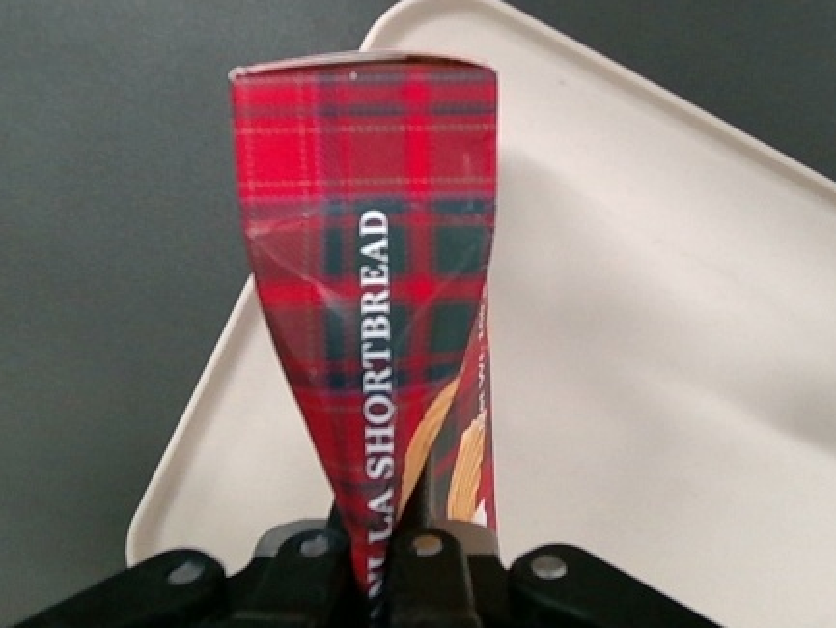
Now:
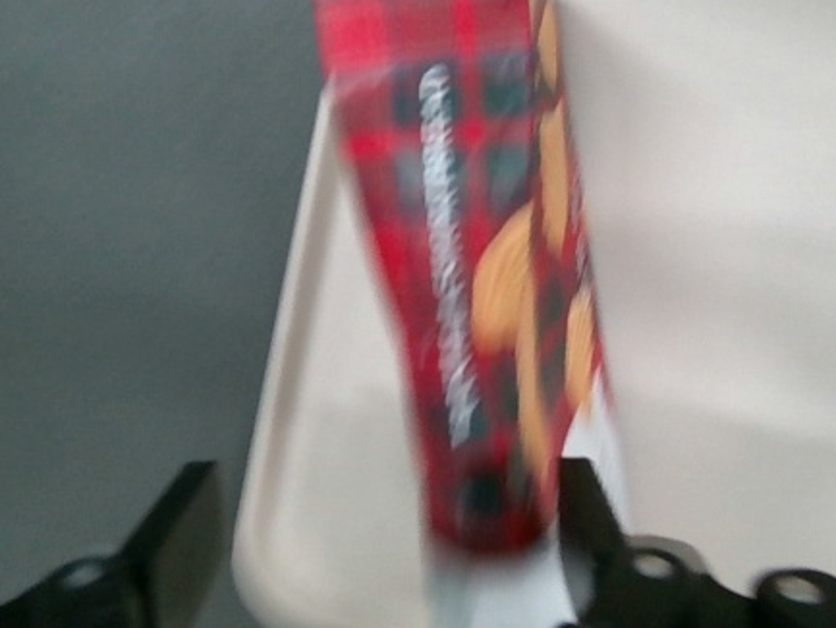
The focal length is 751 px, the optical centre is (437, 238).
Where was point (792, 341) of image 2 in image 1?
[641, 439]
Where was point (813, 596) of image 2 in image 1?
on the gripper
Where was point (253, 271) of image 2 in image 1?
[203, 287]
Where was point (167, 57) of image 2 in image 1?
[172, 83]
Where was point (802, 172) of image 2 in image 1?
[676, 307]
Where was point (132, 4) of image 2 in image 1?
[151, 30]
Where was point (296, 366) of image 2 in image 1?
[221, 378]
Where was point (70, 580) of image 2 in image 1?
on the gripper
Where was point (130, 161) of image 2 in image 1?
[113, 165]
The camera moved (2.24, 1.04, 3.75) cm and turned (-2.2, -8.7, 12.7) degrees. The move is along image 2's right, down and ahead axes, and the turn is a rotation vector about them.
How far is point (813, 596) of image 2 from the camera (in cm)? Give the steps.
In image 1: it moves with the camera, so can't triangulate
Depth ≈ 9.8 cm
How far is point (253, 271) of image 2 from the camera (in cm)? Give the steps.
In image 1: (203, 287)
Lens distortion: small
Without the rotation = (203, 287) rotated by (2.2, 8.7, -12.7) degrees = (336, 293)
Shift in x = 336 - 253 = 83 px
Pixels from centre = 336 - 437 = -101 px
Depth = (focal length × move right - pixels from centre × move ahead) / shift = (751 × 2.24 - (-101) × 3.75) / 83 = (1682.24 - (-378.75)) / 83 = 2060.99 / 83 = 24.8 cm
